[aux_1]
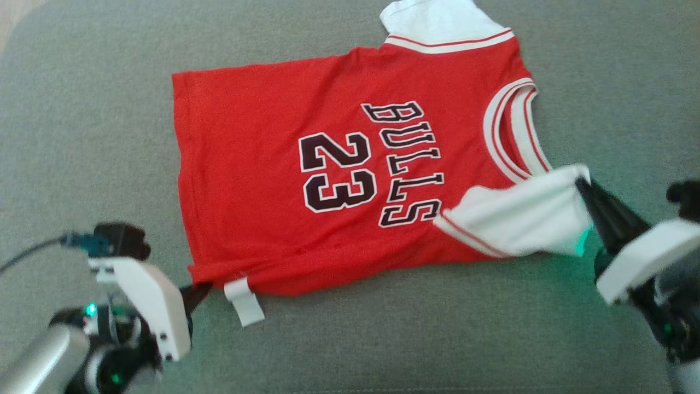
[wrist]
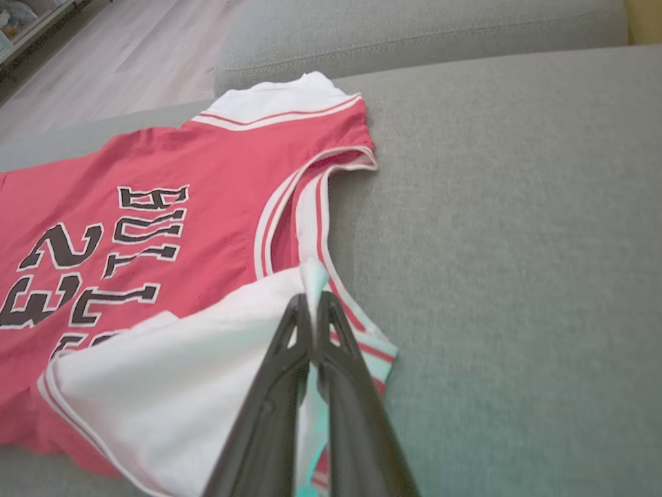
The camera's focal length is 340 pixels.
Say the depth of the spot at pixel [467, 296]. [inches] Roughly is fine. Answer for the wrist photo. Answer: ~7 inches
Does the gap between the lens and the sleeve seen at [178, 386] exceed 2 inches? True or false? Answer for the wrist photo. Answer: True
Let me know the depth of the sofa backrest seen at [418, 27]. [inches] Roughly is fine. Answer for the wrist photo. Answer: ~17 inches
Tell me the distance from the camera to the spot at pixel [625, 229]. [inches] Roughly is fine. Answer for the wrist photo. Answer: ~7 inches
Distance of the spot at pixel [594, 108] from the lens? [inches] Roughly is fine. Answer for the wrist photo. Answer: ~9 inches
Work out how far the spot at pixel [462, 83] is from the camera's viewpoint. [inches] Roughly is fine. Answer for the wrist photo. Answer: ~11 inches
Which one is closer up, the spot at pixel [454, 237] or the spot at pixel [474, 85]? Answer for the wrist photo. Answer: The spot at pixel [454, 237]
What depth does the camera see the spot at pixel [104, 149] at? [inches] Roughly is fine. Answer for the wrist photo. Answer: ~12 inches
